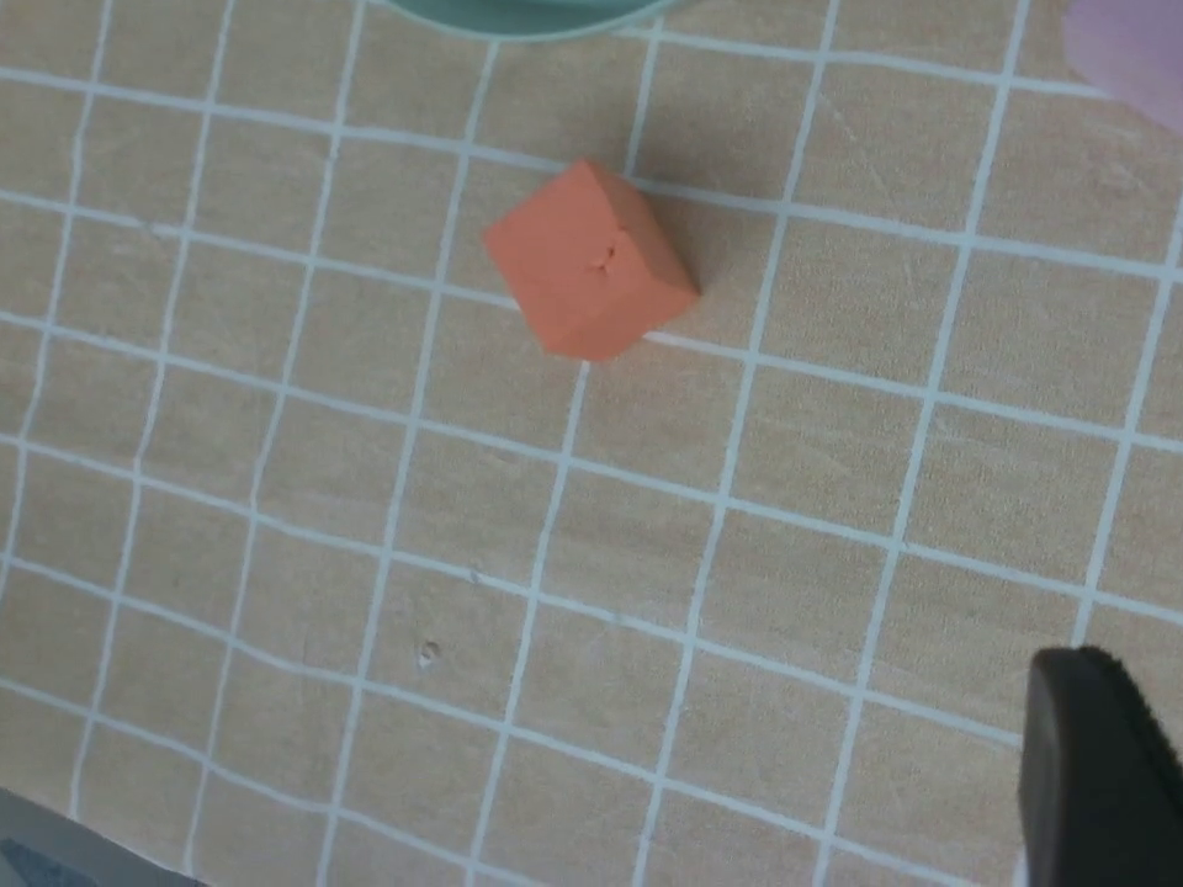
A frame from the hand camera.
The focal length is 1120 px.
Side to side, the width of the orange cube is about 4 cm.
